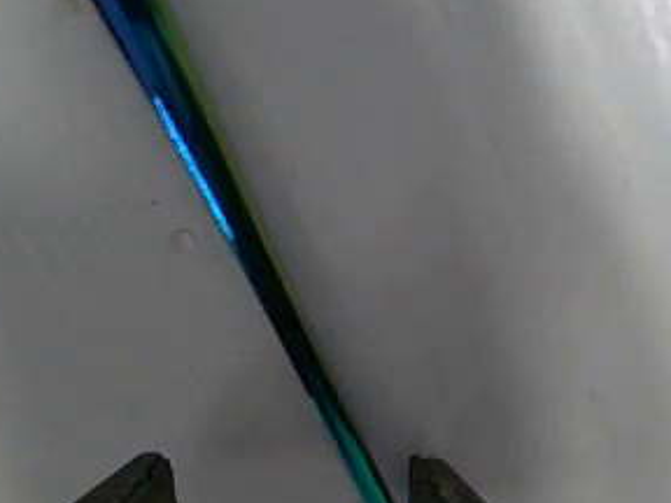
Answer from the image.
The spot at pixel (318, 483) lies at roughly 14.9 cm from the camera.
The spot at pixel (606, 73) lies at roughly 11.6 cm from the camera.
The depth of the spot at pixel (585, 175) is 12.2 cm.
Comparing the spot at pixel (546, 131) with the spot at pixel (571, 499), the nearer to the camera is the spot at pixel (546, 131).
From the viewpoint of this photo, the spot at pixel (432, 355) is 13.6 cm away.
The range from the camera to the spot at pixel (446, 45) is 11.7 cm.
